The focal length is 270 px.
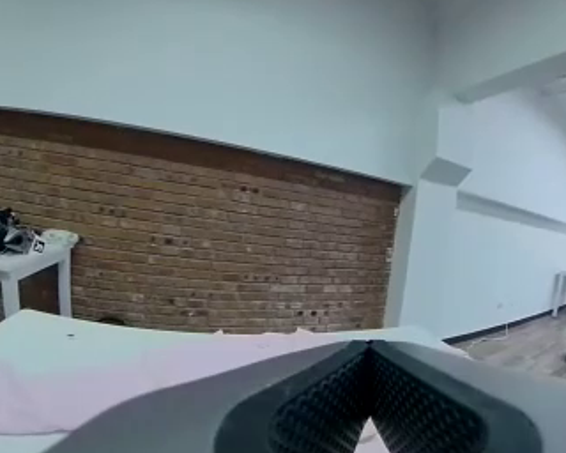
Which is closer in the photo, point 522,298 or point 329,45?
point 329,45

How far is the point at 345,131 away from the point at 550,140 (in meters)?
3.091

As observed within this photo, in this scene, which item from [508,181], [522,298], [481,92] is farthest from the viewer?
[522,298]

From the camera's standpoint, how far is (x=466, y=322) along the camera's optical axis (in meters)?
2.135

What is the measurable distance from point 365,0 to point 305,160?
4.335 feet

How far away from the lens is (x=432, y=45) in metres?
1.674

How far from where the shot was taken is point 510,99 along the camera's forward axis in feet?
6.458

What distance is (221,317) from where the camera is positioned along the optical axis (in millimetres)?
1641

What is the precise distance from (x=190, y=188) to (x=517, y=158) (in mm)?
3029

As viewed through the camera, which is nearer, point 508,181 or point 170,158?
point 170,158

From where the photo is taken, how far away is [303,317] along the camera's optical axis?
5.778 feet

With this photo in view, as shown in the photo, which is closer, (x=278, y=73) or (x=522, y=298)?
(x=278, y=73)

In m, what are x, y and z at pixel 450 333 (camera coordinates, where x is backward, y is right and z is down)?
(-2.086, 1.506, 1.052)

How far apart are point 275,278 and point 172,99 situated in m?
1.172

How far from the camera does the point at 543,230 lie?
2.386 metres

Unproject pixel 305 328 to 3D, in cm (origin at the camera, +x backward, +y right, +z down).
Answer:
(-176.8, 12.8, 68.8)

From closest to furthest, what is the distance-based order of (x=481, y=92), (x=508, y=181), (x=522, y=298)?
(x=481, y=92) → (x=508, y=181) → (x=522, y=298)

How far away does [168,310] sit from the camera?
1.568 m

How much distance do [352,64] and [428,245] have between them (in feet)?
4.541

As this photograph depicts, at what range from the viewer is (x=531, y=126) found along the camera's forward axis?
2.079 m

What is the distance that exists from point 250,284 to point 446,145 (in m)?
1.577

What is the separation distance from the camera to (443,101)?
4.932 feet

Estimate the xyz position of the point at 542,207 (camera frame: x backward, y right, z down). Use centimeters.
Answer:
(-220.1, 303.1, -19.6)
